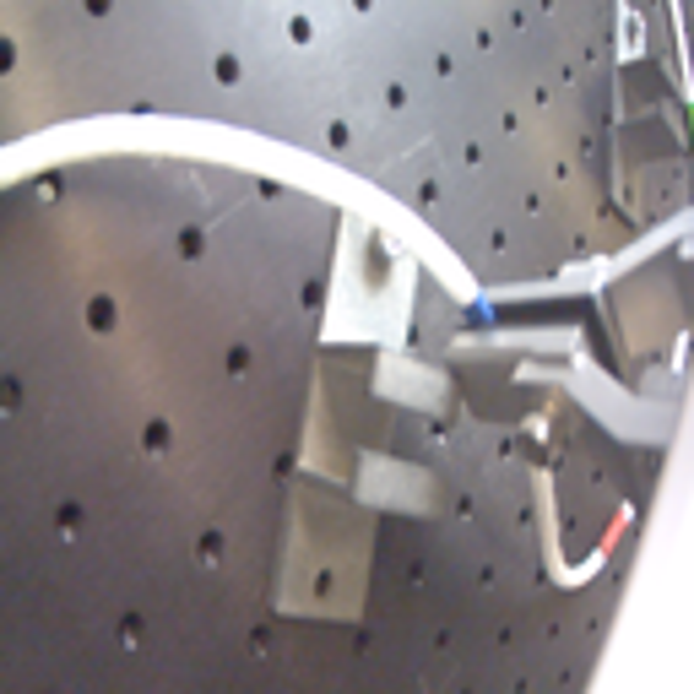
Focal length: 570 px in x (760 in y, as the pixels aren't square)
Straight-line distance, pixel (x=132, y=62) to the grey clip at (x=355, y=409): 8.5 centimeters.
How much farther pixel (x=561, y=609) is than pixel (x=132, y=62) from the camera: 10.3 centimeters.
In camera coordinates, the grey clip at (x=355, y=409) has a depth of 14.7 centimeters.
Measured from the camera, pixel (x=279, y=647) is 14.2 centimeters away.
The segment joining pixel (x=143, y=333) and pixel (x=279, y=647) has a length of 7.1 centimeters.
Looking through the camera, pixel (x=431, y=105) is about 17.3 centimeters away.
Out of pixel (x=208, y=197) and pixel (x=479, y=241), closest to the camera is pixel (x=208, y=197).
